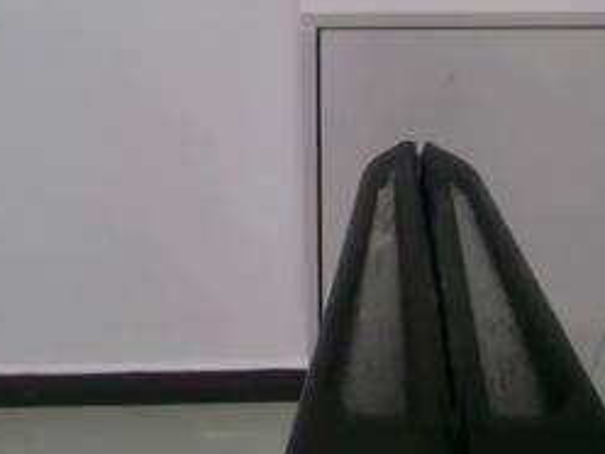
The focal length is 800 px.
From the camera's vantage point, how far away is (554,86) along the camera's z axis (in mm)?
479

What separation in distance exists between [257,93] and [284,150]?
0.067 metres

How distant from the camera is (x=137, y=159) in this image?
846 millimetres

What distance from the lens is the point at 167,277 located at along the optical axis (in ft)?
3.182

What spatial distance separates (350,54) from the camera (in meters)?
0.457

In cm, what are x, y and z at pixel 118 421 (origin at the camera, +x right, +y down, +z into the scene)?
(-24.5, 26.0, 110.5)

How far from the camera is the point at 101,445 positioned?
3.549 feet

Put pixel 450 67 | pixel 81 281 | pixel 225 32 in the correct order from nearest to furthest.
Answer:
pixel 450 67 < pixel 225 32 < pixel 81 281

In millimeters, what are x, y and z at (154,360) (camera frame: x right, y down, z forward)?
(-192, 174, 1076)

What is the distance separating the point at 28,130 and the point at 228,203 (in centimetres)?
21.7

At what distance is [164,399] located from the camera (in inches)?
43.86

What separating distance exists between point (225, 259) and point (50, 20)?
34.1cm

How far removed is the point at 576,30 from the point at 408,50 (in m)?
0.099

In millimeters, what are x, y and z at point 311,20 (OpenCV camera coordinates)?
(5, -113, 437)

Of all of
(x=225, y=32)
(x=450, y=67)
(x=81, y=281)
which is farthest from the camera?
(x=81, y=281)

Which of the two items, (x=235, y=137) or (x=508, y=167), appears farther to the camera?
(x=235, y=137)

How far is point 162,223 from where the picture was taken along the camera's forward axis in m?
0.910

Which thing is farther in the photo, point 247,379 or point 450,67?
point 247,379

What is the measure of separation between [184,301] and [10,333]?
0.741ft

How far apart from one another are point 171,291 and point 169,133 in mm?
239

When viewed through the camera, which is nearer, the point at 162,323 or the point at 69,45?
the point at 69,45

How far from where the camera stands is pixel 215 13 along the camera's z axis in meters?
0.735

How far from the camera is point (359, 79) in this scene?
1.533 ft
